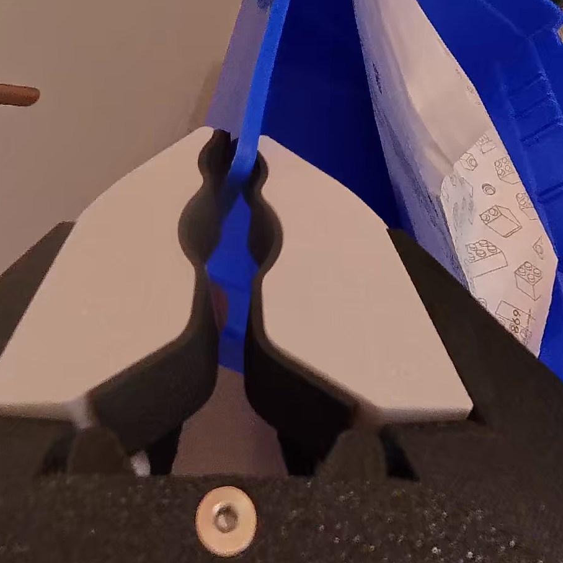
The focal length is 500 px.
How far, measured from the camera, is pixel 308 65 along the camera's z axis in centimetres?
30.2

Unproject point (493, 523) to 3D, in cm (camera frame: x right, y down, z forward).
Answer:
(2.0, 2.3, 5.8)

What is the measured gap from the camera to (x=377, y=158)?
0.309 meters

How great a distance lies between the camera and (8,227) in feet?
1.086

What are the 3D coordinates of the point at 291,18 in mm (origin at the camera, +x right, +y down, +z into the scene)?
(7, -175, 304)

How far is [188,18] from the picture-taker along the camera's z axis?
388 millimetres

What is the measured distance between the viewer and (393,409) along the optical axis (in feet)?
0.230

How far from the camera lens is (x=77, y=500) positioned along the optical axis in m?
0.054

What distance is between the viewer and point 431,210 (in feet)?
0.633

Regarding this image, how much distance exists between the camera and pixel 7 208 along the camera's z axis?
1.103 feet

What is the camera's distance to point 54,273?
81mm
